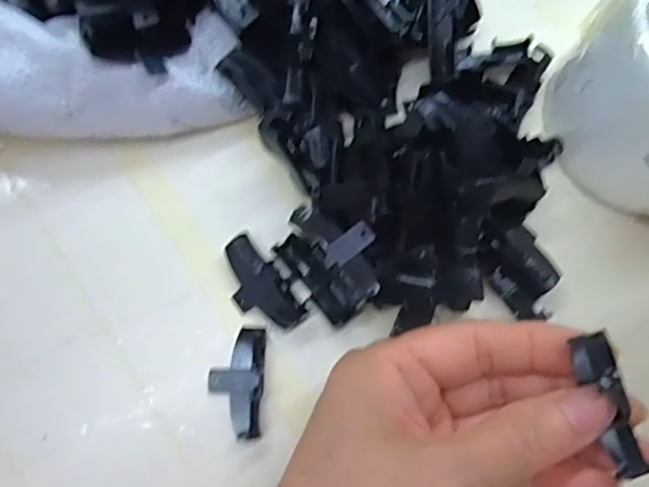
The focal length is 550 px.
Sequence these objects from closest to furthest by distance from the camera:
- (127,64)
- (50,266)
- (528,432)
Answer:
1. (528,432)
2. (127,64)
3. (50,266)

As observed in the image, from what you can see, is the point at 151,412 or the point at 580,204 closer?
the point at 151,412

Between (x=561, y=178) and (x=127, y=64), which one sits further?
(x=561, y=178)

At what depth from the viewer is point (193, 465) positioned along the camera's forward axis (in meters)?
0.209

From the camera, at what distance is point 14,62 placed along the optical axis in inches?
7.70

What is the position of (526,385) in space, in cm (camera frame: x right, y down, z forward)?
(6.7, 4.7, 18.3)

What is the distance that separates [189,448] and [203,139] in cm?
12.5

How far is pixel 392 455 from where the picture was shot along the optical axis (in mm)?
155

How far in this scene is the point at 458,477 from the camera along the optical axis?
0.495 ft

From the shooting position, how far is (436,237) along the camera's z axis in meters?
0.211

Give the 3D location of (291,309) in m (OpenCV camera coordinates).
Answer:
(-0.013, 0.026, 0.212)

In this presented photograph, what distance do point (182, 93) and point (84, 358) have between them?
11.1 cm

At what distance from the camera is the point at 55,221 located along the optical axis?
23.0cm

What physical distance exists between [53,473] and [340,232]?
0.141 metres

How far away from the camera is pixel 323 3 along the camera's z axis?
221 mm

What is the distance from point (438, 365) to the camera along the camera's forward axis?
0.177m

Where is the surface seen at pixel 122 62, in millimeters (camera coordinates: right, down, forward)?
(-74, -67, 203)

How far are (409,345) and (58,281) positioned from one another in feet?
0.475

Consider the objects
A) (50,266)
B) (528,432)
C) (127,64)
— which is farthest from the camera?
(50,266)

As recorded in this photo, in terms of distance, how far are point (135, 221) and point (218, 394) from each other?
0.259 feet

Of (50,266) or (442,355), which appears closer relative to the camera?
(442,355)

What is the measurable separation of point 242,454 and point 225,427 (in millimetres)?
12

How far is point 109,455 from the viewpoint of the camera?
210 millimetres
